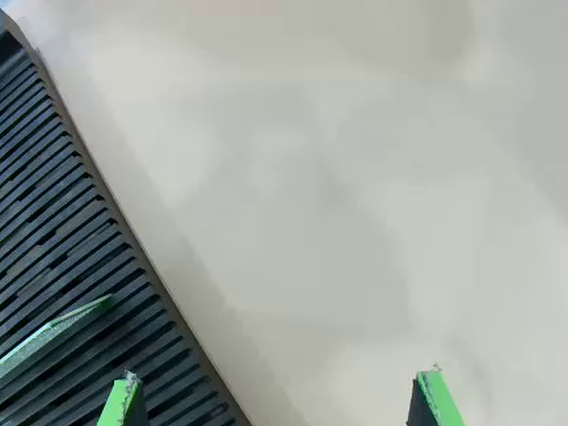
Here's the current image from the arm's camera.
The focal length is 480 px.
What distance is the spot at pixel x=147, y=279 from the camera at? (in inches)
9.2 inches.
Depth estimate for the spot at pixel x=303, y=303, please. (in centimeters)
24.2 centimeters.
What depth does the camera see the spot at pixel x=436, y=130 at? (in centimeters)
25.5 centimeters.
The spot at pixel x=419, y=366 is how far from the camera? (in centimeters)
22.9 centimeters.
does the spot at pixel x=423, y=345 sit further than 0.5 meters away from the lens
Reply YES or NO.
NO.
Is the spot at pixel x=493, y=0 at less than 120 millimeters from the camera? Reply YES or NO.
NO.
